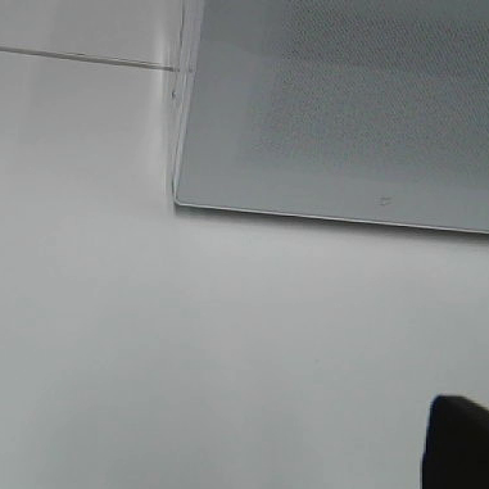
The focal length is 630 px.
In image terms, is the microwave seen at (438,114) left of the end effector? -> no
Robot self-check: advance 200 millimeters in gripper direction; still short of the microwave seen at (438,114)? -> yes
